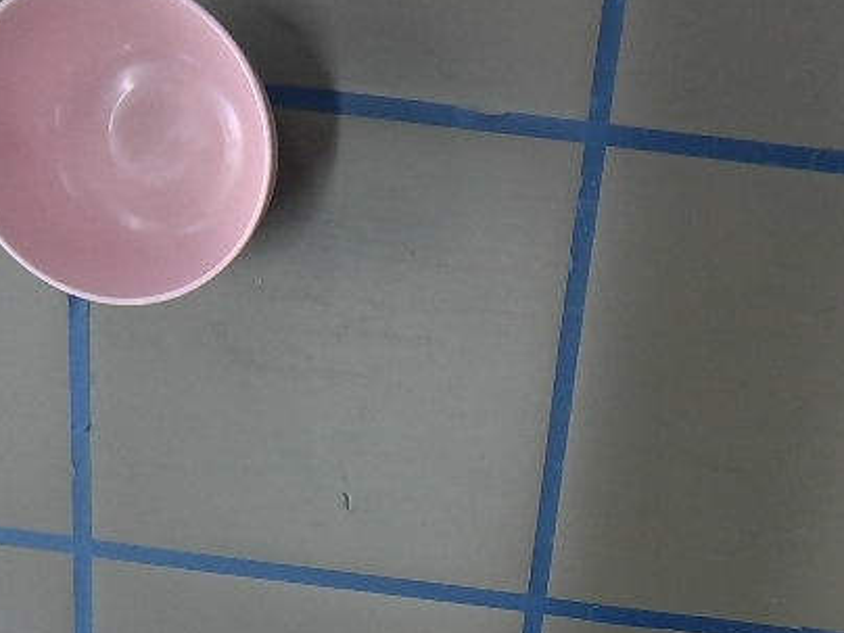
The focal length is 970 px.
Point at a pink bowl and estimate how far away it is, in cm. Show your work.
Pixel: (113, 128)
Endpoints: (2, 244), (221, 26)
Size in the image = sqrt((221 - 2)**2 + (244 - 26)**2) = 309 px
True size ~ 13.3 cm
Distance from the camera = focal length * true size / size in the image = 970 * 13.3 / 309 = 41.8 cm
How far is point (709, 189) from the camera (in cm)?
44.5
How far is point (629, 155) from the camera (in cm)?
44.3
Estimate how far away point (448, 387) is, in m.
0.477
